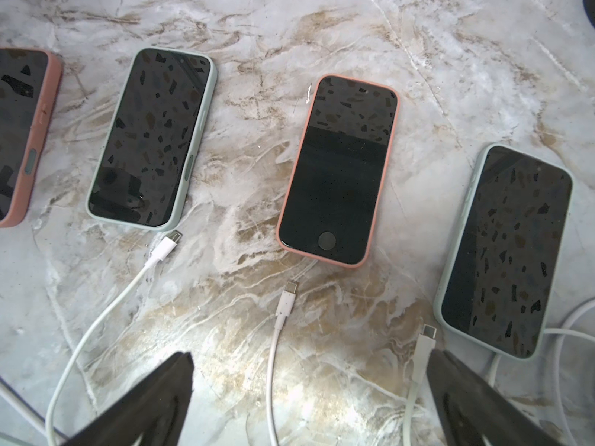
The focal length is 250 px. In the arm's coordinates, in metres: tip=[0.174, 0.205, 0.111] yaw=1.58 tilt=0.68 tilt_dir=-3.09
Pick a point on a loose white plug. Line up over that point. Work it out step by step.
Loose white plug: pixel (166, 242)
Spot straight below the gripper: (319, 322)
Error right in the image ~ -0.122 m
Error up in the image ~ 0.055 m
Image right, in the arm's axes = (cos(yaw), sin(yaw)) = (cos(1.58), sin(1.58)) = (-0.009, 1.000)
Image up, in the arm's axes = (-sin(yaw), cos(yaw)) = (-1.000, -0.009)
Move = error right * image right + error up * image up = -0.122 * (-0.009, 1.000) + 0.055 * (-1.000, -0.009) = (-0.054, -0.122) m
New position = tip + move = (0.174, 0.205) + (-0.054, -0.122) = (0.120, 0.083) m
Length of the move = sqrt((-0.054)**2 + (-0.122)**2) = 0.133 m
Lined up before the move (within 0.02 m)? 0.133 >= 0.02, so no
